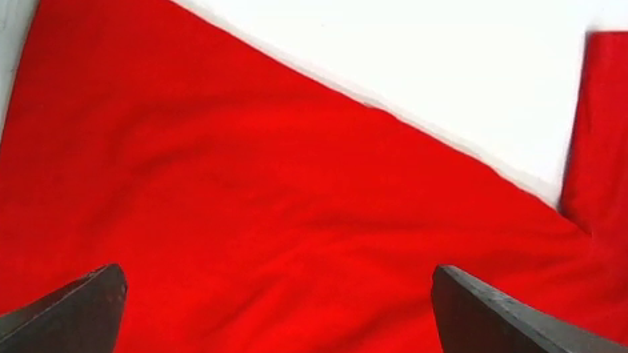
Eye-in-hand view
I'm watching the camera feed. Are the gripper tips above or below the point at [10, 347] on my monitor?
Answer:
above
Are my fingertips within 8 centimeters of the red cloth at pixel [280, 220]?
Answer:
nope
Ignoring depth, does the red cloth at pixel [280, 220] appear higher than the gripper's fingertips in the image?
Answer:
yep
